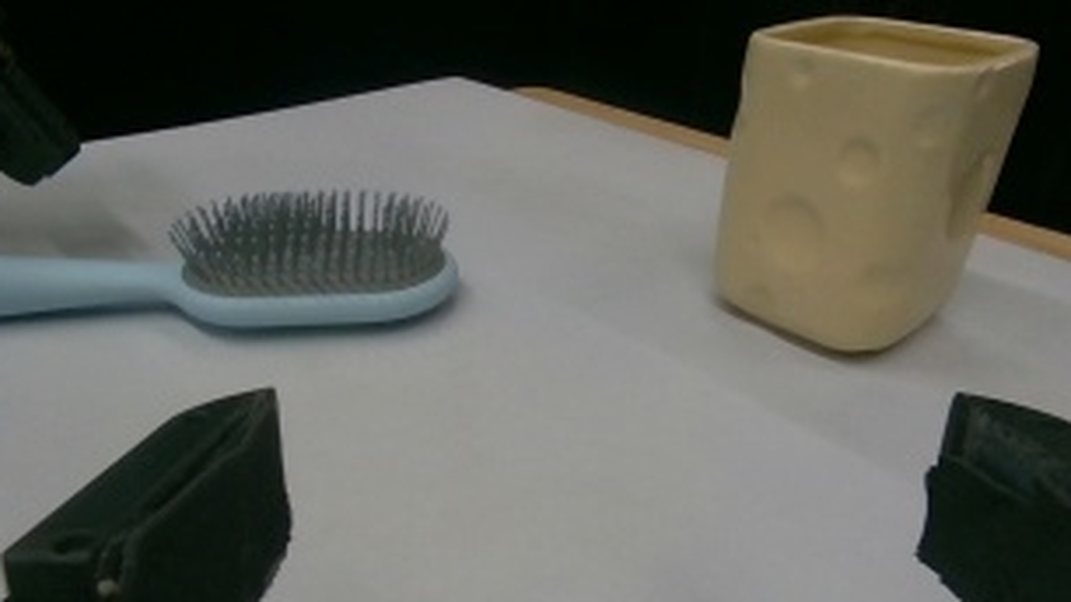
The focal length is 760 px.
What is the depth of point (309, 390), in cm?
28.0
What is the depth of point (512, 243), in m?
0.393
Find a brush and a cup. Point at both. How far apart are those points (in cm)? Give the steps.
Brush: at (309, 257), depth ~ 30.1 cm
Cup: at (880, 99), depth ~ 24.7 cm
Difference across the image ~ 20.6 cm
Depth difference = 30.1 - 24.7 = 5.4 cm
Straight-line distance = sqrt(difference across the image**2 + depth difference**2) = sqrt(20.6**2 + 5.4**2) = 21.3 cm
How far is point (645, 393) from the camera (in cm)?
28.1
